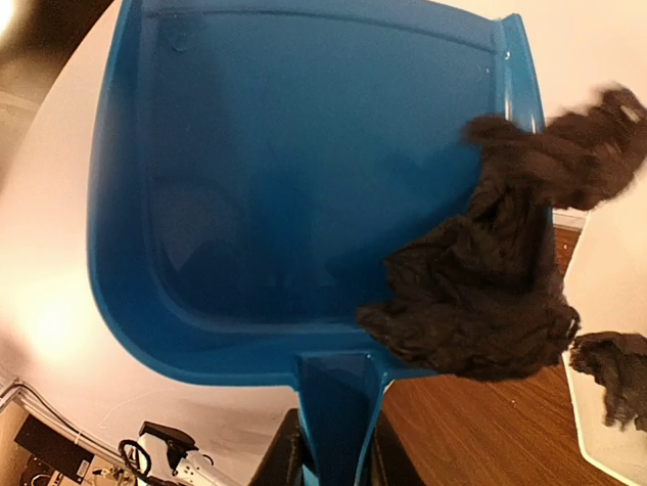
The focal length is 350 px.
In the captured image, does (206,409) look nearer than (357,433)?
No

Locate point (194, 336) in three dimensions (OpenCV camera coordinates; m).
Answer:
(-0.032, 0.023, 0.080)

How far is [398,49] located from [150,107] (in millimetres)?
73

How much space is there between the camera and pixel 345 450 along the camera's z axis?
6.8 centimetres

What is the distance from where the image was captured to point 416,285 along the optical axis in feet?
0.293

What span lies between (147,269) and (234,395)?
2.314 ft

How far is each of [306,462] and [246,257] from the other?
2.09 inches

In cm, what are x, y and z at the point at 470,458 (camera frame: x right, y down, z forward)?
(21.8, 32.3, 41.6)

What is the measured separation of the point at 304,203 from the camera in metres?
0.091

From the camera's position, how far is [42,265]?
551 mm

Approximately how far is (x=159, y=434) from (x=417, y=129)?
2.321 ft

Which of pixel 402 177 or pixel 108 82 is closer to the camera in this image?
pixel 108 82

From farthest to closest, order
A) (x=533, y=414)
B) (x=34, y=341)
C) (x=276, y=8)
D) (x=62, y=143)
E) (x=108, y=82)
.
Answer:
(x=34, y=341) → (x=62, y=143) → (x=533, y=414) → (x=276, y=8) → (x=108, y=82)

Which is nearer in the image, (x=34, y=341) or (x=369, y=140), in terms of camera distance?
(x=369, y=140)

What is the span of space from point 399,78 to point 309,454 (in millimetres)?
103

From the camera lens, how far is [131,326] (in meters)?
0.067

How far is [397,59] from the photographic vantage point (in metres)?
0.092

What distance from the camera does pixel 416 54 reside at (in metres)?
0.093

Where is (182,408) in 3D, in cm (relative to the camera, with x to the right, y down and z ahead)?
(-31.7, 37.1, 67.4)

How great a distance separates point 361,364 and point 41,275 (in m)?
0.769

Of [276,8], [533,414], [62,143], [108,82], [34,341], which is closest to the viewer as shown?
[108,82]

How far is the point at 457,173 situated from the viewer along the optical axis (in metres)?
0.098

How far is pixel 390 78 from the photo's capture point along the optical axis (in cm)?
9.2
